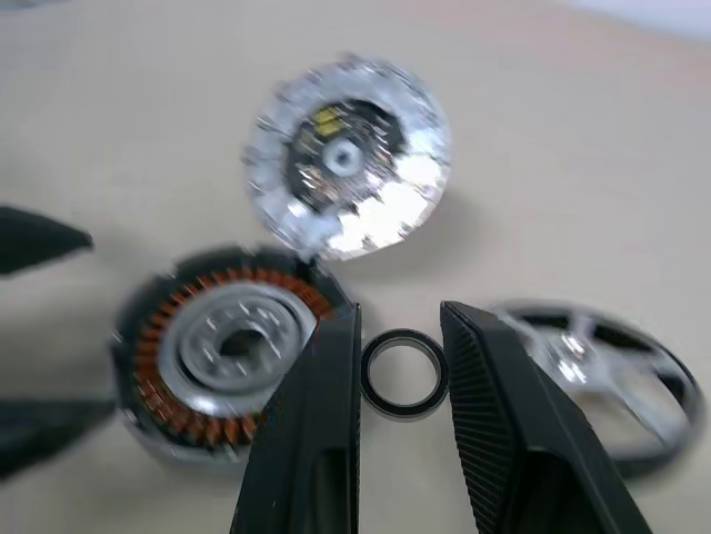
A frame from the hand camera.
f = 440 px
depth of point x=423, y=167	0.177 meters
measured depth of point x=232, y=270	0.183 meters
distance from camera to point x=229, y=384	0.146 meters
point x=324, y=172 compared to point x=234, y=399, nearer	point x=234, y=399
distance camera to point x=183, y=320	0.162 meters
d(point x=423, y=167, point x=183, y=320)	0.110 meters
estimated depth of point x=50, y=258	0.158 meters
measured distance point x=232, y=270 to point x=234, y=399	0.058 meters
